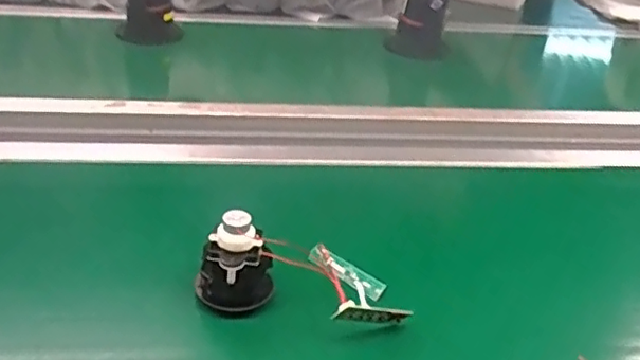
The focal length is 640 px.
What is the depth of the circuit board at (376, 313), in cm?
53.0
